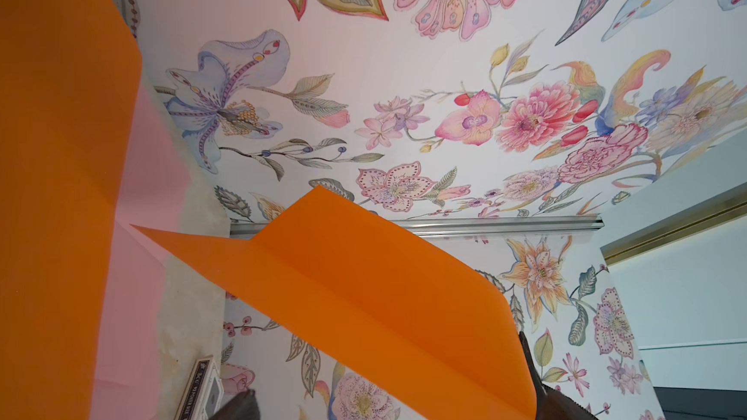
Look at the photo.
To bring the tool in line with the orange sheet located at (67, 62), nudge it left.
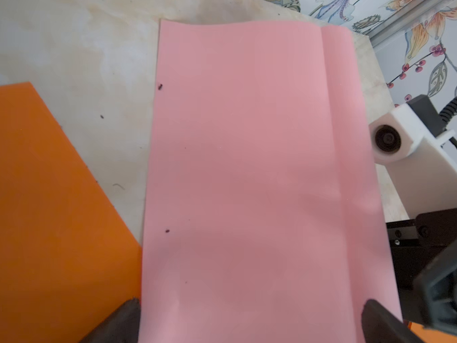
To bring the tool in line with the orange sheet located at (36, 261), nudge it left.
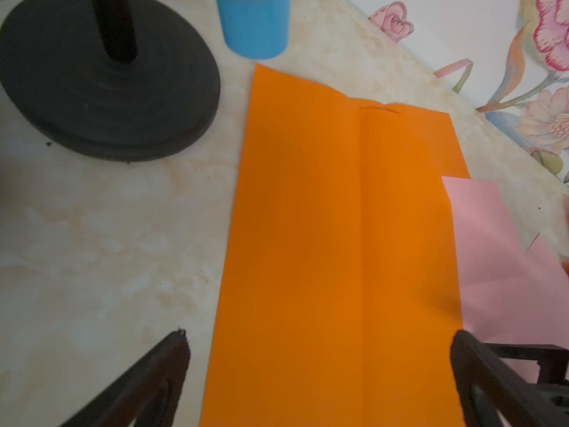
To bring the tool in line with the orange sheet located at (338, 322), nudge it right.
